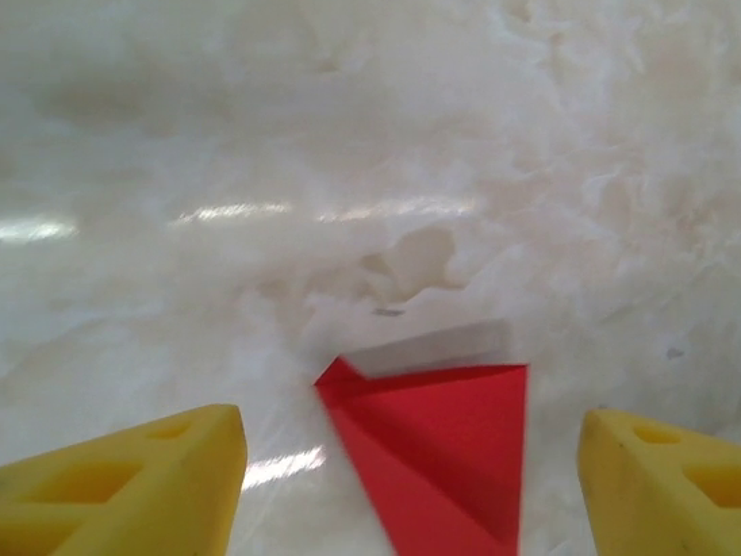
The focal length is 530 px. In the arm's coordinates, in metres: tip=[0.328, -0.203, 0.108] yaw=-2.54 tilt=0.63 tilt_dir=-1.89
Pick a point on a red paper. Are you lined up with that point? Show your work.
Red paper: pixel (432, 437)
Going straight down, the gripper lands at: (268, 320)
Error right in the image: about 0.050 m
Error up in the image: about -0.043 m
Image right, in the arm's axes = (cos(yaw), sin(yaw)) = (cos(-2.54), sin(-2.54)) = (-0.824, -0.566)
Image up, in the arm's axes = (-sin(yaw), cos(yaw)) = (0.566, -0.824)
Move = error right * image right + error up * image up = 0.050 * (-0.824, -0.566) + (-0.043) * (0.566, -0.824) = (-0.066, 0.007) m
Target = tip + move = (0.328, -0.203) + (-0.066, 0.007) = (0.262, -0.196) m
Distance to move = sqrt((-0.066)^2 + 0.007^2) = 0.066 m
Lined up (within 0.02 m)? 0.066 >= 0.02, so no
